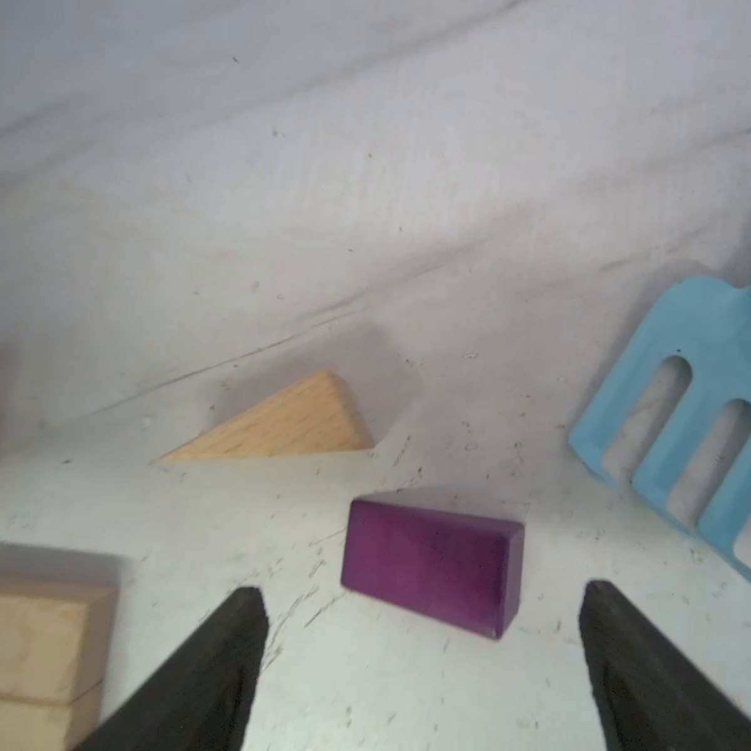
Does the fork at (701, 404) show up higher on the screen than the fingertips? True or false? True.
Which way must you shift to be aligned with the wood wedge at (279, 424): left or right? Left.
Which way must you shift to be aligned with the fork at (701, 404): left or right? Right.
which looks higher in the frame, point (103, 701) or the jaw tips The jaw tips.
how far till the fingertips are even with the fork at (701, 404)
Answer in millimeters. 70 millimeters.
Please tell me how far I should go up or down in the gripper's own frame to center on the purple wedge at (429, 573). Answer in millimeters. Down: 31 millimeters.
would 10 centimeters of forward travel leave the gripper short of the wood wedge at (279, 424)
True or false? False.
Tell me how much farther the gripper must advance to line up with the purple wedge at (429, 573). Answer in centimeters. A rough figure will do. 3 centimeters.
